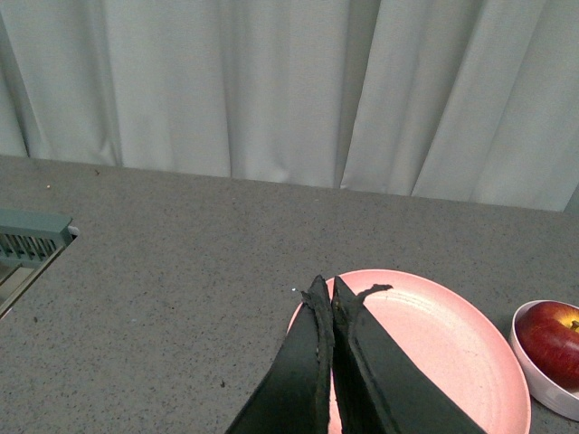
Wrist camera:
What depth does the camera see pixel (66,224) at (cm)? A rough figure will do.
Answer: 54
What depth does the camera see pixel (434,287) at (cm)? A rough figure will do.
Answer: 42
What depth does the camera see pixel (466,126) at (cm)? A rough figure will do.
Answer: 55
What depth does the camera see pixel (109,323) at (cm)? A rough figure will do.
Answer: 40
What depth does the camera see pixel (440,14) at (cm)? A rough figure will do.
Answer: 48
